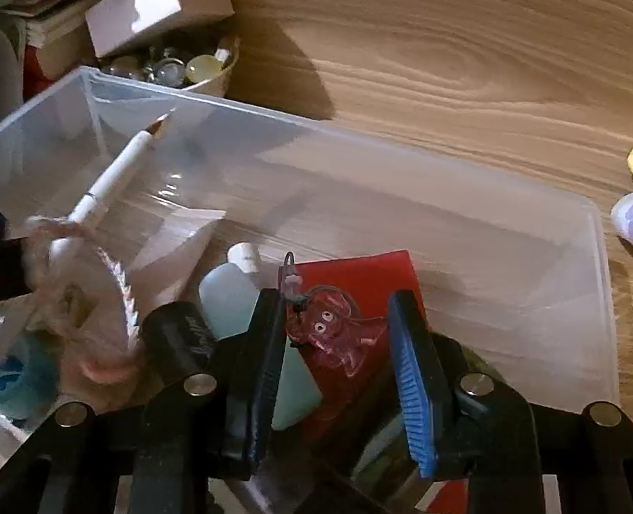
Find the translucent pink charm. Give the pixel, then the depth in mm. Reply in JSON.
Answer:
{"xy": [334, 335], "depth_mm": 151}

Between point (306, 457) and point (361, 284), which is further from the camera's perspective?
point (361, 284)

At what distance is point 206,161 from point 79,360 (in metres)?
0.110

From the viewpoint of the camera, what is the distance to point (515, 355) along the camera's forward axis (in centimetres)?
18.1

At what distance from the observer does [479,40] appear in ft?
0.749

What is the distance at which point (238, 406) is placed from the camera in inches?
3.19

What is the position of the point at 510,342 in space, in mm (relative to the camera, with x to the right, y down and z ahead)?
(90, 42, 186)

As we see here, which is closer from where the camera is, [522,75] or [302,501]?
[302,501]

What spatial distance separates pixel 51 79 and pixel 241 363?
250mm

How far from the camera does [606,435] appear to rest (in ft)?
0.208

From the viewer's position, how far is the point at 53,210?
201 mm

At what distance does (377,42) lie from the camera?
0.251 meters

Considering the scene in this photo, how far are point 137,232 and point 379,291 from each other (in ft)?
0.446

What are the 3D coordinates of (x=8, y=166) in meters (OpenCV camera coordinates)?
(-0.148, -0.037, 0.163)

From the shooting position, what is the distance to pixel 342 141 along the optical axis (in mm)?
164

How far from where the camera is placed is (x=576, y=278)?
14.1 centimetres

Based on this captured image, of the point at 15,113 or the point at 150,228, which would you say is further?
the point at 150,228

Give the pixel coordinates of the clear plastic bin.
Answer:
[585, 216]

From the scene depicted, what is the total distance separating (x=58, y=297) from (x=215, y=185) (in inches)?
3.79
